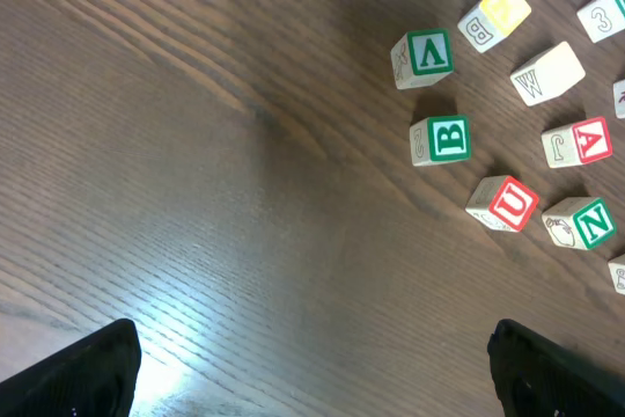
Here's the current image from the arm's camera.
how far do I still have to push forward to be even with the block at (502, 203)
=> The forward distance from the fingertips along the approach axis to the block at (502, 203) is 6.5 inches.
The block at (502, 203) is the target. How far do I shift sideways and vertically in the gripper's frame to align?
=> Aligning the claw with the block at (502, 203) in the gripper frame takes 5.3 inches to the right and 1.5 inches down.
